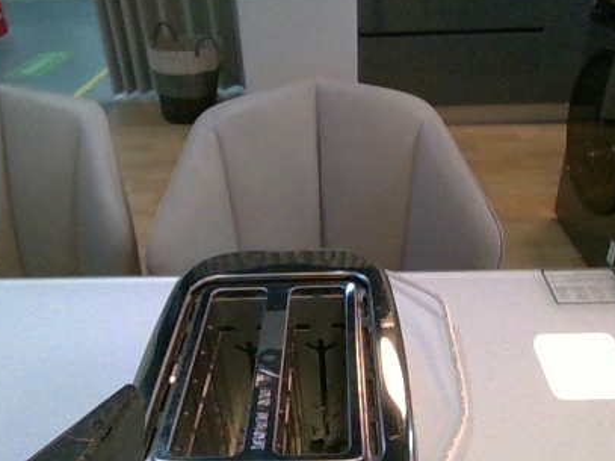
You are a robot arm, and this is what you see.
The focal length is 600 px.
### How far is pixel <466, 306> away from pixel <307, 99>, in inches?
Best guess: 16.4 in.

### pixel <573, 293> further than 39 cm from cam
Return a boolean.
true

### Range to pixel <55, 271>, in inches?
Looks like 39.0 in.

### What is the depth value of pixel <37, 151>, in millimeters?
Maybe 963 mm.

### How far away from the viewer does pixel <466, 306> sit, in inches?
About 27.5 in from the camera.

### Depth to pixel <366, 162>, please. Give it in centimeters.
91.6 cm.

